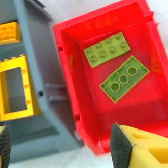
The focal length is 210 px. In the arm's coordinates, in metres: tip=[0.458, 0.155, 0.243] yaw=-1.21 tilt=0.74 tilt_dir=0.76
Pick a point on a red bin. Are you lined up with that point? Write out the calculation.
Red bin: at (142, 105)
Going straight down, the gripper lands at: (111, 112)
Gap right in the picture ≈ 0.044 m
Gap up in the picture ≈ 0.010 m
Picture right, in the arm's axes = (cos(yaw), sin(yaw)) = (cos(-1.21), sin(-1.21)) = (0.353, -0.936)
Picture up, in the arm's axes = (-sin(yaw), cos(yaw)) = (0.936, 0.353)
Move = gap right × picture right + gap up × picture up = 0.044 × (0.353, -0.936) + 0.010 × (0.936, 0.353) = (0.025, -0.038) m
Target = tip + move = (0.458, 0.155) + (0.025, -0.038) = (0.483, 0.117) m
Distance to move = √(0.025² + (-0.038)²) = 0.045 m
Lined up (within 0.02 m)? 0.045 ≥ 0.02, so no
